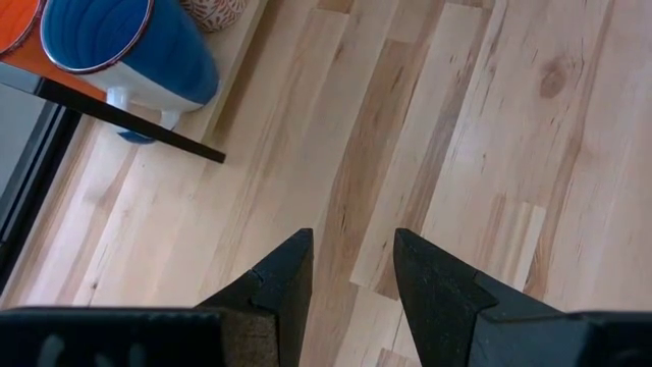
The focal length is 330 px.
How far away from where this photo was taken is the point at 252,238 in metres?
0.316

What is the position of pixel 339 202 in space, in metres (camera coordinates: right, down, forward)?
(0.010, 0.014, 0.304)

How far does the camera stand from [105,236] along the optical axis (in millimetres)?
354

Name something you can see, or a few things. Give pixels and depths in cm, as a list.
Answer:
- blue mug [133, 51]: 20.1 cm

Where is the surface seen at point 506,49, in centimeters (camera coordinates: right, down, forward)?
(16.1, -12.4, 29.6)

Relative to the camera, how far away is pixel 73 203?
0.371m

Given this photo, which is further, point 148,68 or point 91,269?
point 91,269

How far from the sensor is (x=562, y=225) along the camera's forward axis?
0.260m

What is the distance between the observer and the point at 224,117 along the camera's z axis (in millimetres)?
347

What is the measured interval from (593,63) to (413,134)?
0.526ft

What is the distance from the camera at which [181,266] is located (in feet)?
1.073

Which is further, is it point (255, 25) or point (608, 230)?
point (255, 25)

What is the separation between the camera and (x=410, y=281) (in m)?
0.091

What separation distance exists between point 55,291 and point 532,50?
1.762ft

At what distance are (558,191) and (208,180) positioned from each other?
12.54 inches

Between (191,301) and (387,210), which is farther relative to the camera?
(191,301)

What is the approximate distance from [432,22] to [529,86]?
0.107 m

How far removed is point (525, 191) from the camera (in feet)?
0.890
